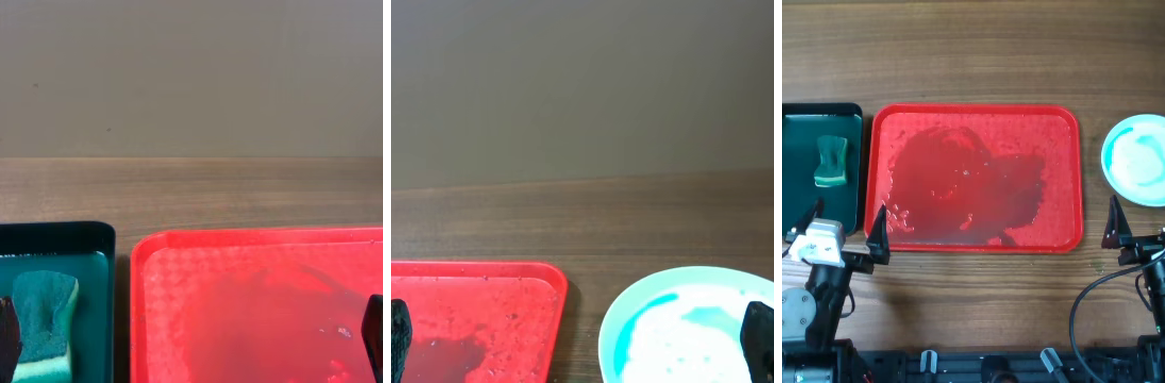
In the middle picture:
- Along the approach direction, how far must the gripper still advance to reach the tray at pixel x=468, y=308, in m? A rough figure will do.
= 0.20
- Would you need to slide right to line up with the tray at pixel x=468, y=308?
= no
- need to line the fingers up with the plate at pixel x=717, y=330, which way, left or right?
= right
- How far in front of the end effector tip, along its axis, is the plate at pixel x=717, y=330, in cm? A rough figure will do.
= 15
